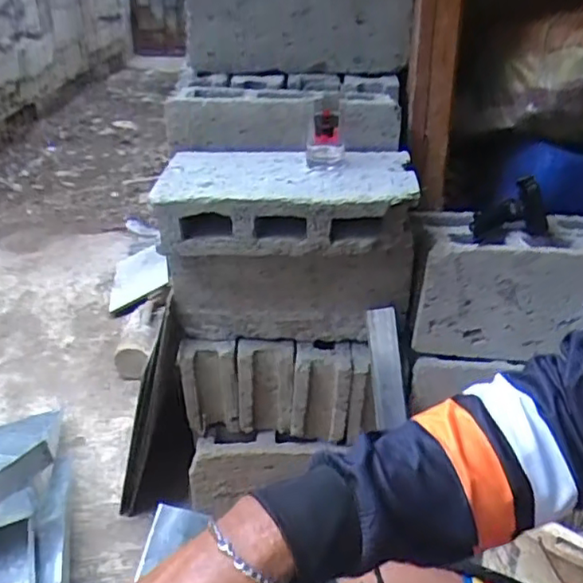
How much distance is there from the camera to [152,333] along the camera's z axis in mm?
1719

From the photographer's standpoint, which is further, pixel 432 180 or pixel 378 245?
pixel 432 180

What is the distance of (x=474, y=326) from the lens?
102.3 centimetres

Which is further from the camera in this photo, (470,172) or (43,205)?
(43,205)

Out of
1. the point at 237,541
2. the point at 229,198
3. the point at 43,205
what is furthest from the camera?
the point at 43,205

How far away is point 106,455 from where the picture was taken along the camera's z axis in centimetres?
139.4

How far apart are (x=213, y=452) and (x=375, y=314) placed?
40.6cm

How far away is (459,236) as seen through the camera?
1.004 m

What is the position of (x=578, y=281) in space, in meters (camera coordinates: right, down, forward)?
(0.458, -0.016, 0.976)

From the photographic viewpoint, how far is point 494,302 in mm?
1005

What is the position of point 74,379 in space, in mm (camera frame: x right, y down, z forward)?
(-581, 235, 1639)

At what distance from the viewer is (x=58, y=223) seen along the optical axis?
255.0 centimetres

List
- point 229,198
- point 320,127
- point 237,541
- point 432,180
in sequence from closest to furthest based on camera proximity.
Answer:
1. point 237,541
2. point 229,198
3. point 320,127
4. point 432,180

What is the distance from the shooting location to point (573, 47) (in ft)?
3.375

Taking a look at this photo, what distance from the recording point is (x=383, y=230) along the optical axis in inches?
37.07

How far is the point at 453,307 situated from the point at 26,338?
133.0cm

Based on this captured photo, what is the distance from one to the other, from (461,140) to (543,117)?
6.65 inches

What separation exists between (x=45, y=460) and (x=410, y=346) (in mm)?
659

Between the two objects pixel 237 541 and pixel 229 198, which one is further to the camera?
pixel 229 198

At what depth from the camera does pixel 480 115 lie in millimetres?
1213

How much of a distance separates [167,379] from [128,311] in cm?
85.6

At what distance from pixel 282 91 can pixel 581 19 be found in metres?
0.535

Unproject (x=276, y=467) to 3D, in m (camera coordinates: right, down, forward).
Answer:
(-0.028, 0.334, 1.160)
